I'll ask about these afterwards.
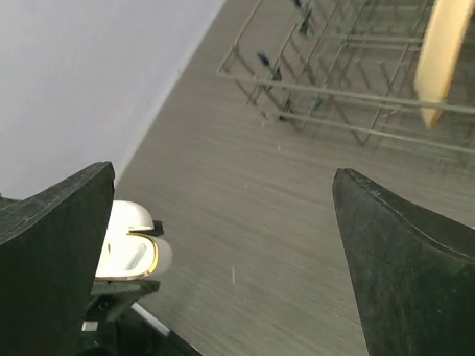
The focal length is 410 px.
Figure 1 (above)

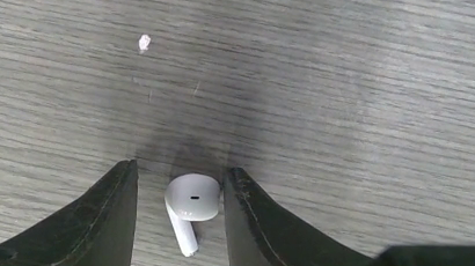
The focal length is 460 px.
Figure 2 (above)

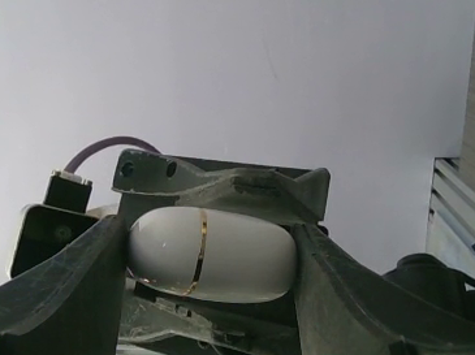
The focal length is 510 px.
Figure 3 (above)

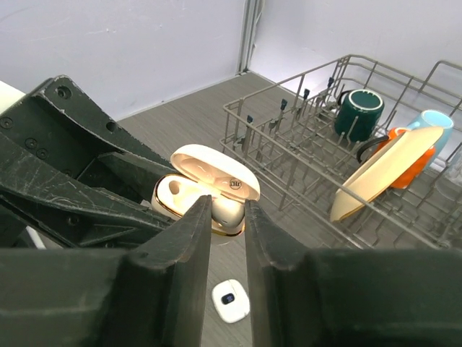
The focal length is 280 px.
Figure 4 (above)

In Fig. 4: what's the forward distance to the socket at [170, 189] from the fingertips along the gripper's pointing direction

0.9cm

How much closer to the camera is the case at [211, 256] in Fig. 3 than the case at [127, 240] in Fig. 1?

8.2cm

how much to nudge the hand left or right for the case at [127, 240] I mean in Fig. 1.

5.0cm left

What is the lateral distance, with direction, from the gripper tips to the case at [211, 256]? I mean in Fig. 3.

0.1cm right

